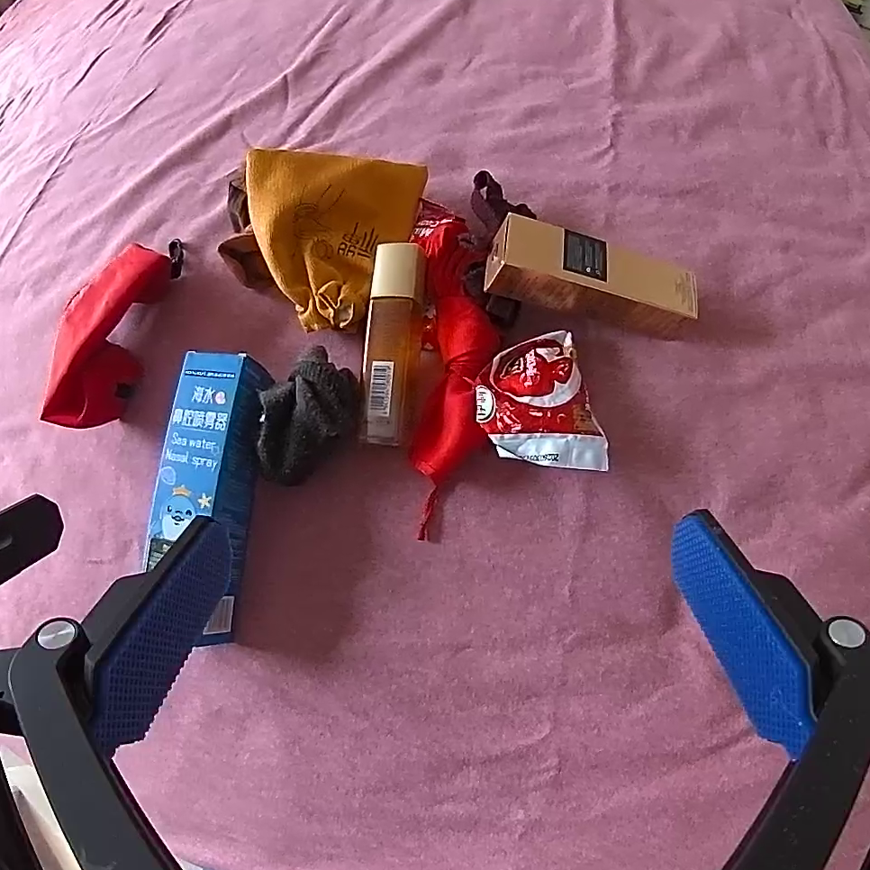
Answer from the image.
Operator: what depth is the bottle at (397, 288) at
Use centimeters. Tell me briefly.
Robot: The bottle at (397, 288) has a depth from the camera of 32.2 centimeters.
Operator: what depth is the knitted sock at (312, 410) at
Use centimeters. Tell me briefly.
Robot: The knitted sock at (312, 410) has a depth from the camera of 29.3 centimeters.
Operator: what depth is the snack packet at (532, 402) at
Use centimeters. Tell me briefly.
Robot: The snack packet at (532, 402) has a depth from the camera of 29.2 centimeters.
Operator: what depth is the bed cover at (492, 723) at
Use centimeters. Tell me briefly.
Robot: The bed cover at (492, 723) has a depth from the camera of 25.5 centimeters.
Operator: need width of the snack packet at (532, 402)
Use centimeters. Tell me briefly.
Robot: For the snack packet at (532, 402), the width is 6.0 centimeters.
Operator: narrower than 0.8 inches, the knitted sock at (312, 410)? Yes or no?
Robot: no
